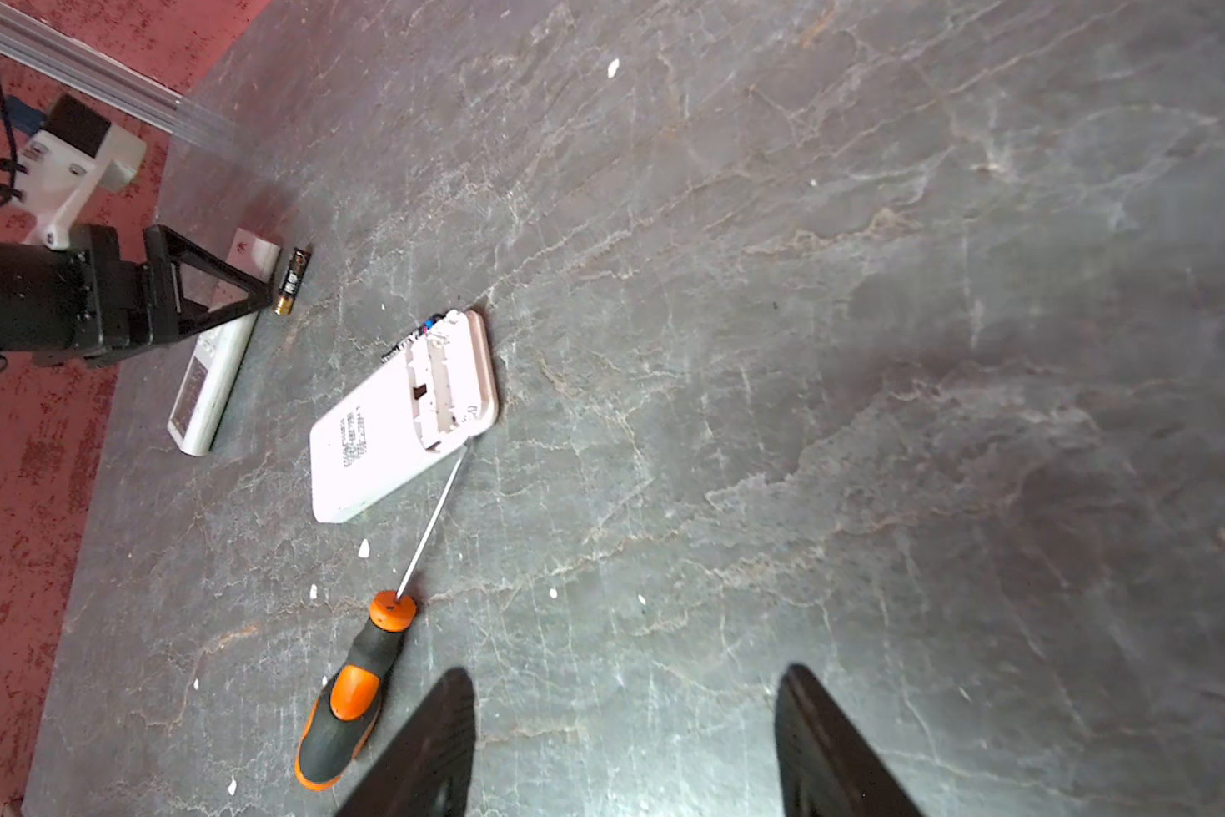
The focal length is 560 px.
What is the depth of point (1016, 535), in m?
0.131
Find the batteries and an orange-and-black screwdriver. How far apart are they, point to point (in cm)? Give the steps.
Batteries: pixel (290, 280), depth ≈ 37.7 cm
Orange-and-black screwdriver: pixel (344, 718), depth ≈ 23.1 cm
Difference in the image plane ≈ 22.0 cm
Depth difference = 37.7 − 23.1 = 14.6 cm
Straight-line distance = √(difference in the image plane² + depth difference²) = √(22.0² + 14.6²) = 26.4 cm
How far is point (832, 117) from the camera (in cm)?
17.8
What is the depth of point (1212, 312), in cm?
11.9
